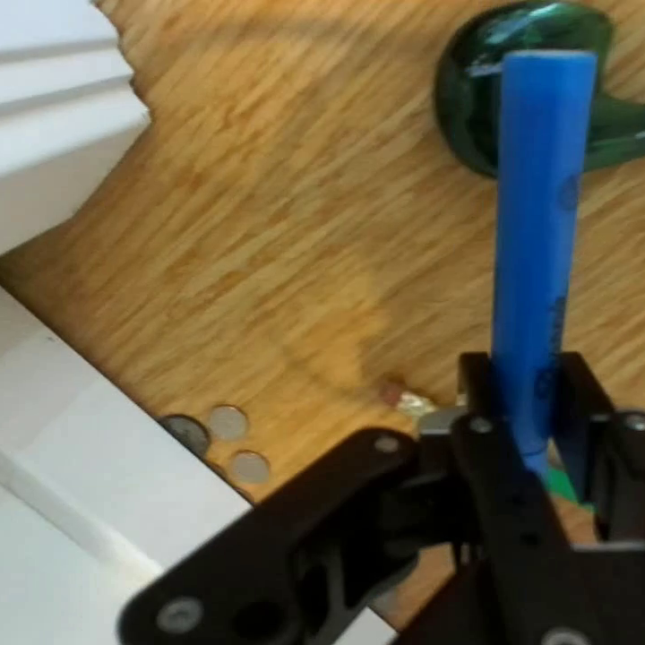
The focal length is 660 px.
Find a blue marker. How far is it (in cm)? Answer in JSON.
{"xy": [546, 77], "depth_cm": 12.1}
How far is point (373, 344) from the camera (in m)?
0.256
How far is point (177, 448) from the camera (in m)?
0.286
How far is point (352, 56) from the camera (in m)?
0.207
